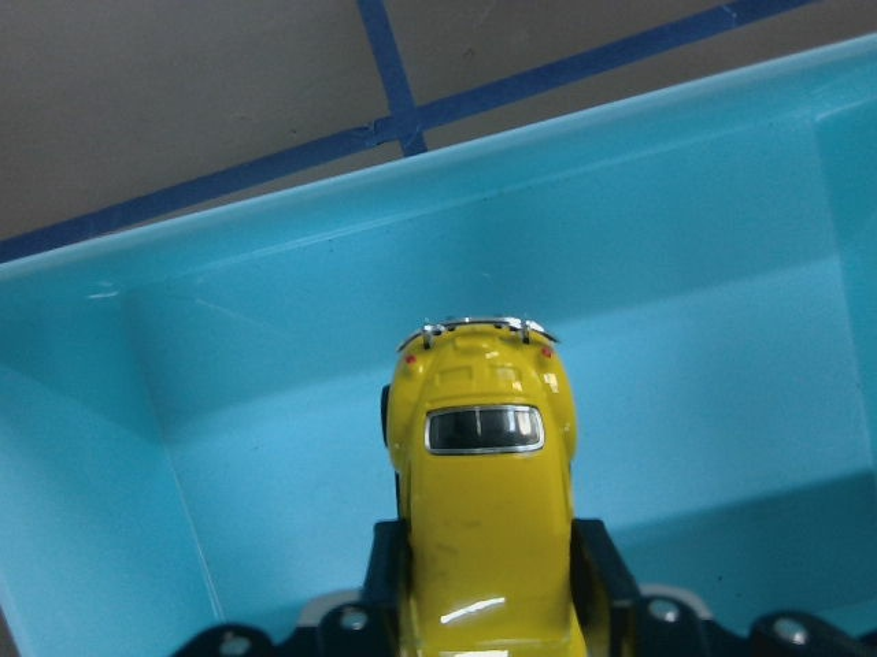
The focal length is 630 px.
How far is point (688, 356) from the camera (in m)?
0.27
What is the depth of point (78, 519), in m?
0.22
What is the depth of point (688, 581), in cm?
28.5
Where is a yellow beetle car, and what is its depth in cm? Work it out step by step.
Position in the image: (480, 411)
Endpoints: (398, 492), (570, 485)
Size in the image = √((570 - 398)² + (492 - 485)²) = 172 px
Real size ≈ 4.0 cm
Depth = focal length × real size / size in the image = 630 × 4.0 / 172 = 14.7 cm
